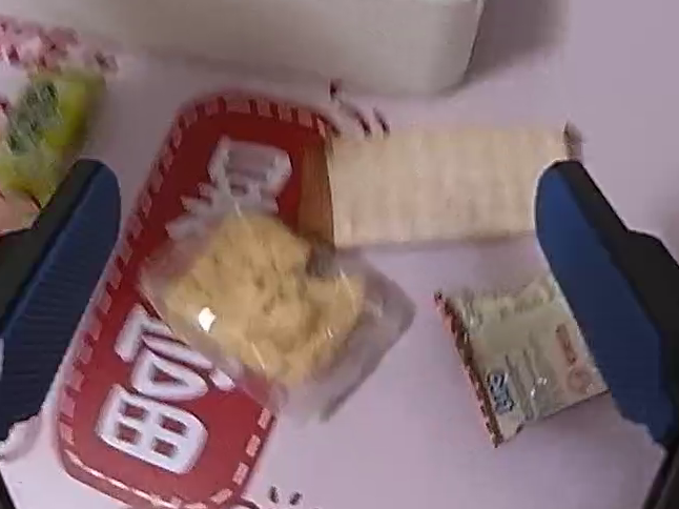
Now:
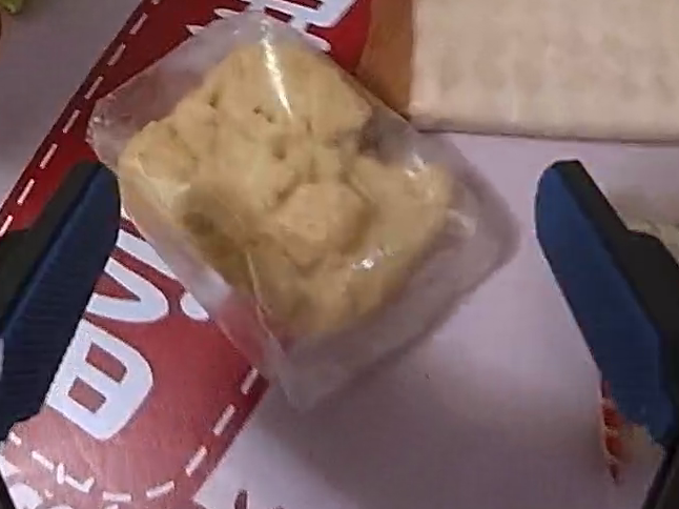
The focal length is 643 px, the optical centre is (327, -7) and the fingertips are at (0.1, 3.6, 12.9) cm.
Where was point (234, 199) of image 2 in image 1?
[238, 315]
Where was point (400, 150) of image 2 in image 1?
[331, 271]
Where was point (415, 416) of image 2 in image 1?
[369, 428]
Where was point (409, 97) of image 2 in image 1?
[333, 234]
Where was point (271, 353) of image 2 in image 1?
[275, 397]
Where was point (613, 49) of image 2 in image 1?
[463, 184]
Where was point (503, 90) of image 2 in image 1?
[393, 222]
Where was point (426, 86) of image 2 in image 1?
[343, 226]
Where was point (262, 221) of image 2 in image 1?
[257, 325]
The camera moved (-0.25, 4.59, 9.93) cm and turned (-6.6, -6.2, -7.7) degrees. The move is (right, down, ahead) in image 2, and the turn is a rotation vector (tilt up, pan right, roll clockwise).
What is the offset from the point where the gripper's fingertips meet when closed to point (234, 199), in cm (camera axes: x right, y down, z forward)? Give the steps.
Same point in image 1: (238, 315)
Lens distortion: too large to triangulate
Estimated depth ≈ 13.6 cm
Right of the camera ≈ -2.1 cm
Down from the camera ≈ 4.5 cm
Offset = (right, down, depth) − fingertips = (-2.1, 4.5, 13.6) − (0.1, 3.6, 12.9) = (-2.2, 0.9, 0.7) cm
If I closed now, would that point be between the fingertips? maybe
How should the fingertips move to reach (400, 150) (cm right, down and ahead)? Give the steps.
Same point in image 1: (331, 271)
Lens distortion: too large to triangulate
Estimated depth ≈ 14.9 cm
Right of the camera = (x − centre x) × depth ÷ focal length = (400 − 327) × 14.9 ÷ 643 = 1.7 cm
Down from the camera = (y − centre y) × depth ÷ focal length = (150 − (-7)) × 14.9 ÷ 643 = 3.6 cm
Offset = (right, down, depth) − fingertips = (1.7, 3.6, 14.9) − (0.1, 3.6, 12.9) = (1.6, 0.0, 2.0) cm
If I closed now, would that point be between the fingertips? no
